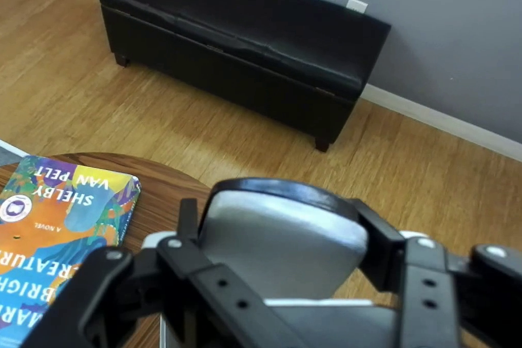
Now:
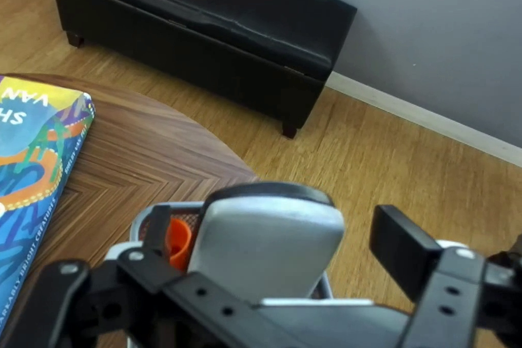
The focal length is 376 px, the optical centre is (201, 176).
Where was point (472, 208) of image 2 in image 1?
[510, 223]
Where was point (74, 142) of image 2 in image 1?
[126, 217]
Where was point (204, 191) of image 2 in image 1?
hidden
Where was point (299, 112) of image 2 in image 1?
[331, 128]
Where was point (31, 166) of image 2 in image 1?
[97, 239]
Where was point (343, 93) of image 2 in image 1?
[378, 105]
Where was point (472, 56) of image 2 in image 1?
[513, 71]
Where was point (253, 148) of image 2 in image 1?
[286, 162]
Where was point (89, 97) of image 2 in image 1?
[136, 179]
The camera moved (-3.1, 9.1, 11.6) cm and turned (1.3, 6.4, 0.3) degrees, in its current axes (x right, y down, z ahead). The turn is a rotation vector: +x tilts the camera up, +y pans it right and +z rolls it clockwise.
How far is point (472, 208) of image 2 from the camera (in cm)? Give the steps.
In image 1: (510, 223)
Lens distortion: small
Without the rotation = (510, 223) rotated by (-1.3, -6.4, -0.3) degrees = (446, 226)
Shift in x = 446 − 472 = -26 px
Pixels from centre = 446 − 201 = 245 px
Depth = (focal length × move right − pixels from centre × move ahead) / shift = (376 × (-3.1) − 245 × 11.6) / (-26) = (-1165.6 − 2842) / (-26) = -4007.6 / (-26) = 154.1 cm
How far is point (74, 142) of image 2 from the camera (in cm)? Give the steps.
In image 1: (126, 217)
Lens distortion: small
Without the rotation = (126, 217) rotated by (-1.3, -6.4, -0.3) degrees = (81, 228)
Shift in y = 228 − 142 = 86 px
Pixels from centre = 228 − 176 = 52 px
Depth = (focal length × move down − pixels from centre × move ahead) / shift = (376 × 9.1 − 52 × 11.6) / 86 = (3421.6 − 603.2) / 86 = 2818.4 / 86 = 32.8 cm
